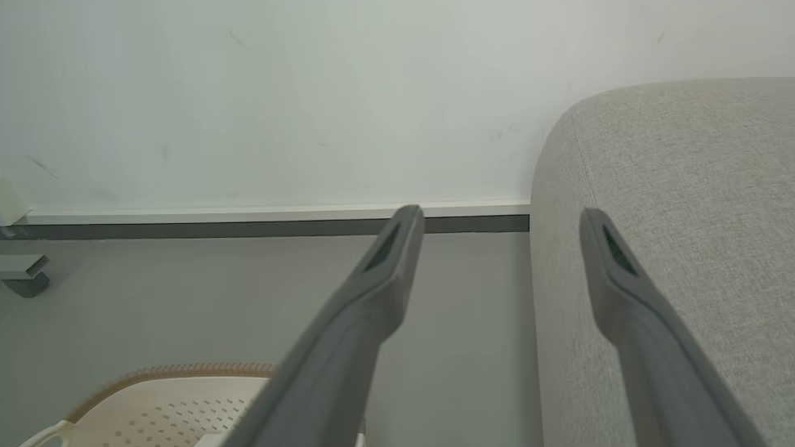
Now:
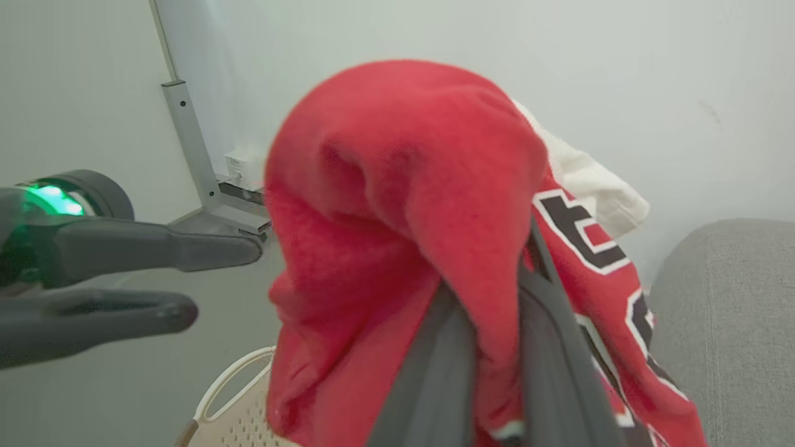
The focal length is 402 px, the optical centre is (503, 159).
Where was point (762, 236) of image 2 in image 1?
[630, 101]
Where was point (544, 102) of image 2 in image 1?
[358, 9]
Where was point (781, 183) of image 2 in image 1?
[635, 49]
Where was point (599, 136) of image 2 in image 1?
[436, 38]
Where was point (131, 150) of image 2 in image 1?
out of view
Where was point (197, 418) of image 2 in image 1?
out of view
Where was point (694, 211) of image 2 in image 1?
[558, 101]
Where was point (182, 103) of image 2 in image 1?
out of view
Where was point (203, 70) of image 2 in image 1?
out of view
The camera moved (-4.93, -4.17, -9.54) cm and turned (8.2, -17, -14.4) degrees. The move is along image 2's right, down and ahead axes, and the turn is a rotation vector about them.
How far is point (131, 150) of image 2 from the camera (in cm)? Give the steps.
In image 1: out of view, so can't triangulate
Estimated depth ≈ 75.2 cm
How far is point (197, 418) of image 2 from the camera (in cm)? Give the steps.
In image 1: out of view, so can't triangulate
Estimated depth ≈ 40.2 cm
